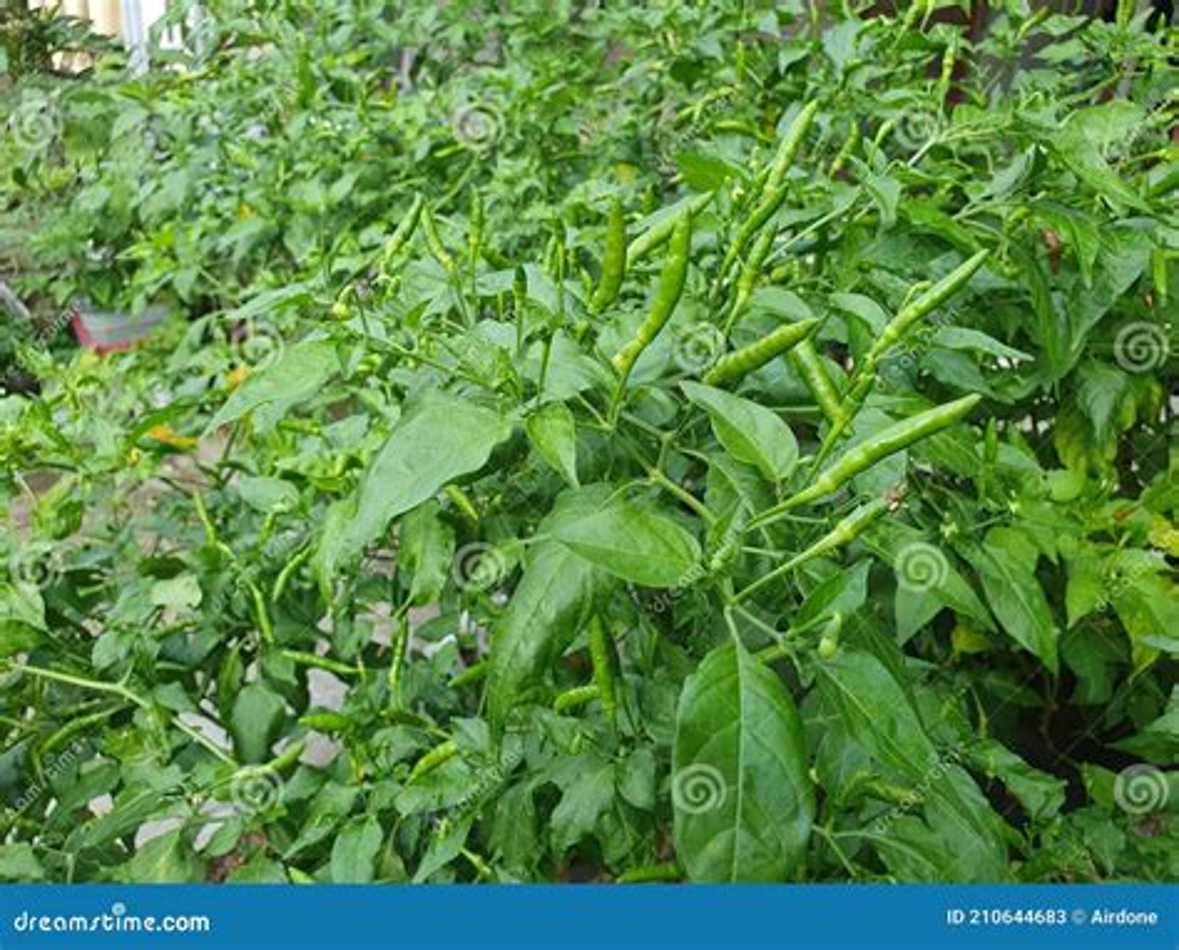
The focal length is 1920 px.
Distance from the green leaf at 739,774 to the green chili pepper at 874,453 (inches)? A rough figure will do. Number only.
4
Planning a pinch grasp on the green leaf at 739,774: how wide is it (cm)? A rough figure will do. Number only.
4
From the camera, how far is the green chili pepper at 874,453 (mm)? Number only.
557
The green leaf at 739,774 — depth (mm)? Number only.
533
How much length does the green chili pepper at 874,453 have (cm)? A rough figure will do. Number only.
7
